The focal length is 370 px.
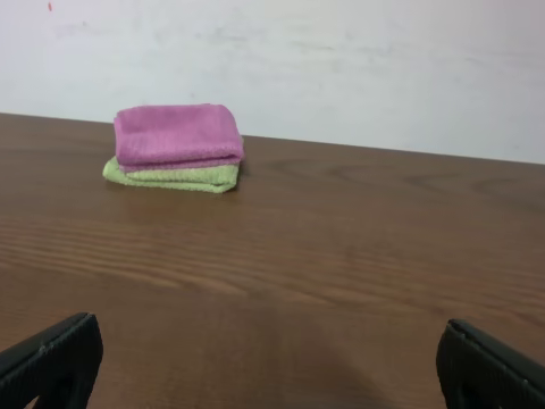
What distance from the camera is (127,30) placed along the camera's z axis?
58.5cm

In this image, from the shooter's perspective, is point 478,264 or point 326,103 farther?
point 326,103

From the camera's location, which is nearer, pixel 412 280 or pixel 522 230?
pixel 412 280

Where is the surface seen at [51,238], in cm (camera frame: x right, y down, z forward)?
(-22.5, 3.4, 36.9)

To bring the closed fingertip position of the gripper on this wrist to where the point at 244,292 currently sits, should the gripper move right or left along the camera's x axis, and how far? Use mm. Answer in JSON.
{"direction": "left", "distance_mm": 22}

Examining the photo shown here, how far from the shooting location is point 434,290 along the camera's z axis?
0.344 m

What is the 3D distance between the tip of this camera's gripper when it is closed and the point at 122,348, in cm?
22.0

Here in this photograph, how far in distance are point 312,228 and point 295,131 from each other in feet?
0.930

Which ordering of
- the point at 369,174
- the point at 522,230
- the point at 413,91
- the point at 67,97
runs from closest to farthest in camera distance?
the point at 522,230 → the point at 369,174 → the point at 413,91 → the point at 67,97

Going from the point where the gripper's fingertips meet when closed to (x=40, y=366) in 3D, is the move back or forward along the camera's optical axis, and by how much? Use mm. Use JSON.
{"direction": "back", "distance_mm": 24}

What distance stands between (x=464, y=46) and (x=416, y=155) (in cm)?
17.6

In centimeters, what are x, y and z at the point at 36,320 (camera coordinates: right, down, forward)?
(-18.6, 9.2, 28.6)

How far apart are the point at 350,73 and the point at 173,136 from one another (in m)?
0.308

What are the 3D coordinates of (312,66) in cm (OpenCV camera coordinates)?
(6.5, -22.2, 59.3)

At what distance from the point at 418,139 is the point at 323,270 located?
385 millimetres

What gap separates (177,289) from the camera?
1.067 ft

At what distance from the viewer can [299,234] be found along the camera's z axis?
403 mm

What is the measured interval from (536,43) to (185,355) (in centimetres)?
63.9

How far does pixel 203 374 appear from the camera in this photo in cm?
25.9

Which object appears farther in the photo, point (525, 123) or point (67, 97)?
point (67, 97)

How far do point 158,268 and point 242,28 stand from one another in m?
0.410

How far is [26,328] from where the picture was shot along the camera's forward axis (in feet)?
0.913

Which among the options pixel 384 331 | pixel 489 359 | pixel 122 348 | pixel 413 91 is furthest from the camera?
pixel 413 91

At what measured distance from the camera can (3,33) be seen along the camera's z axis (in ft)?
1.972

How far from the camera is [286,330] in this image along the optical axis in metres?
0.297

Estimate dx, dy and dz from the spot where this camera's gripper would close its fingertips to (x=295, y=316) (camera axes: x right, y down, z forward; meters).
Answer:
(0.022, 0.060, 0.213)

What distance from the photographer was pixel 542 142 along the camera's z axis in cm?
61.9
